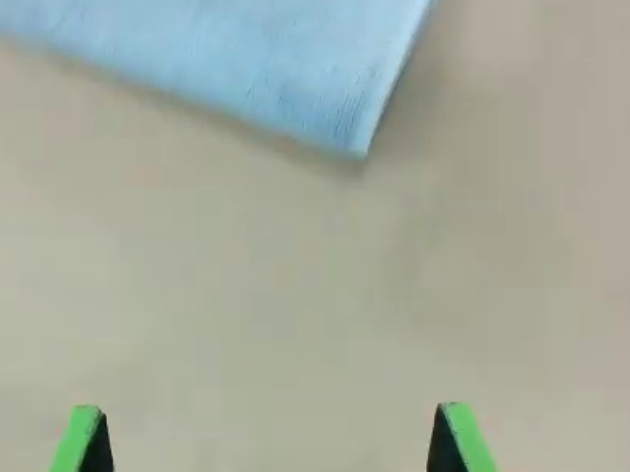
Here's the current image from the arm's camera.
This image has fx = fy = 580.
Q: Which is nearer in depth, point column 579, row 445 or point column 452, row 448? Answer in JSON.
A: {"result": "point column 452, row 448"}
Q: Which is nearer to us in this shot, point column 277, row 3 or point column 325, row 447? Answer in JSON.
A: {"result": "point column 277, row 3"}
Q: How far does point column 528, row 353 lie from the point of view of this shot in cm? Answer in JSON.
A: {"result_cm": 28.3}
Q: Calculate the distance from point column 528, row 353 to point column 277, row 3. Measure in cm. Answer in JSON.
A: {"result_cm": 21.2}
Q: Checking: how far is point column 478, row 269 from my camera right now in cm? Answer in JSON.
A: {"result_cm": 27.4}
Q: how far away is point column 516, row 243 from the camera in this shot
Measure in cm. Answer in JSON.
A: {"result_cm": 27.0}
